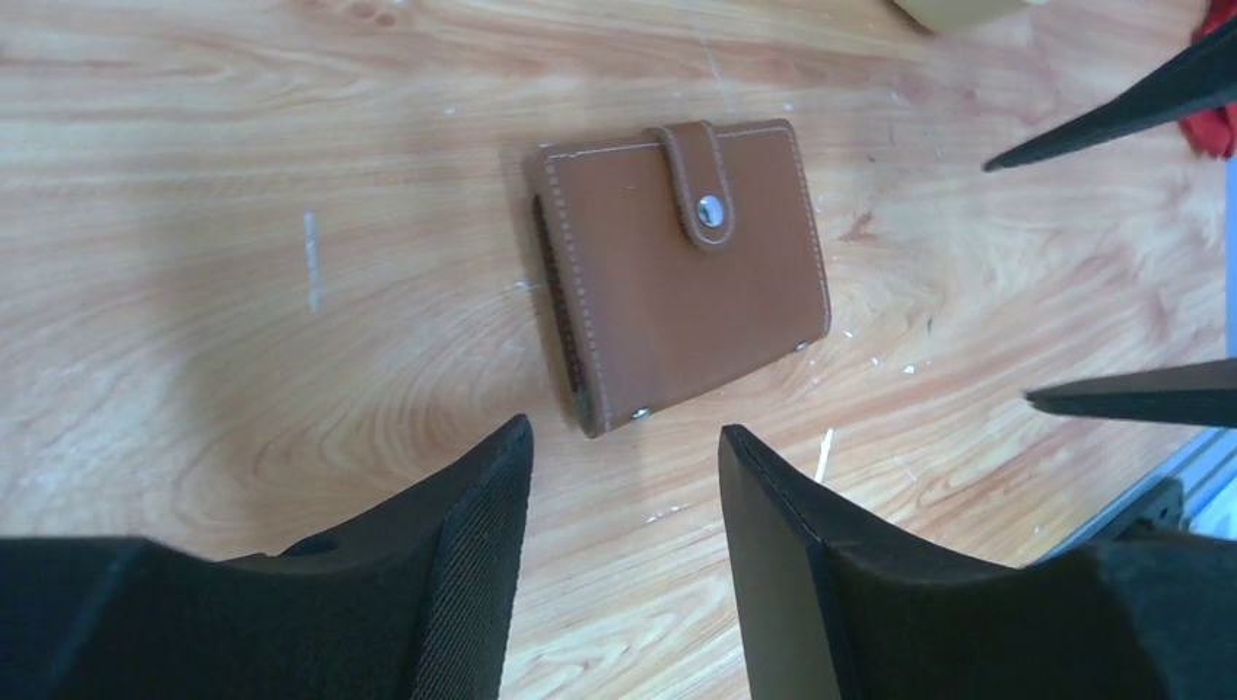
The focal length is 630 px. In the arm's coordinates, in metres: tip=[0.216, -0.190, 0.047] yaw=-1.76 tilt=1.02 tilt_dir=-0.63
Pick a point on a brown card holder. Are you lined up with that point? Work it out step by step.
Brown card holder: pixel (680, 247)
Where the gripper would land if lowered vertically: (547, 419)
Error right in the picture ≈ 0.036 m
Error up in the picture ≈ 0.053 m
Picture right, in the arm's axes = (cos(yaw), sin(yaw)) = (cos(-1.76), sin(-1.76)) = (-0.188, -0.982)
Picture up, in the arm's axes = (-sin(yaw), cos(yaw)) = (0.982, -0.188)
Move = error right × picture right + error up × picture up = 0.036 × (-0.188, -0.982) + 0.053 × (0.982, -0.188) = (0.045, -0.045) m
Target = tip + move = (0.216, -0.190) + (0.045, -0.045) = (0.261, -0.235) m
Distance to move = √(0.045² + (-0.045)²) = 0.064 m
Lined up (within 0.02 m)? 0.064 ≥ 0.02, so no
